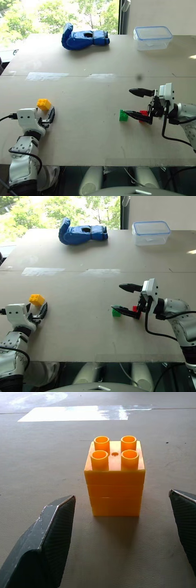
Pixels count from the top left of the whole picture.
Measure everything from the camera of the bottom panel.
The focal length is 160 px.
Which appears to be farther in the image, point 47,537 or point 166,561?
point 166,561

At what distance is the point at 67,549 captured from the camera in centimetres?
8.6

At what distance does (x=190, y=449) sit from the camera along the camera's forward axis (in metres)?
0.174

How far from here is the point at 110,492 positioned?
100 millimetres

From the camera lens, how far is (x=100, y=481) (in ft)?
0.314

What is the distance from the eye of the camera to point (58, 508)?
77 mm

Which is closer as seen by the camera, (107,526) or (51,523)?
(51,523)

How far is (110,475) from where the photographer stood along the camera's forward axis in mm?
92

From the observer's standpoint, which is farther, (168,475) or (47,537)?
(168,475)

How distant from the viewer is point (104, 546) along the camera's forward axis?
100 mm

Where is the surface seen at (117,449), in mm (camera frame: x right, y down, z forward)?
(13, -27, 107)

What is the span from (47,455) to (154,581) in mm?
169

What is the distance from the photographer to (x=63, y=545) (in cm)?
7.9

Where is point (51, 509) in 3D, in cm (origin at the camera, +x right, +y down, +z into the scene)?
(-2.1, 0.9, 7.6)

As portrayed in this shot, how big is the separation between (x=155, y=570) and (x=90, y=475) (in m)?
0.064

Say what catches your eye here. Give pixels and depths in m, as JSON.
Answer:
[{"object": "cube", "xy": [114, 480], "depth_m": 0.094}]

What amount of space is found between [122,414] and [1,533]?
246 mm

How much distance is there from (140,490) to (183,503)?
0.026 metres
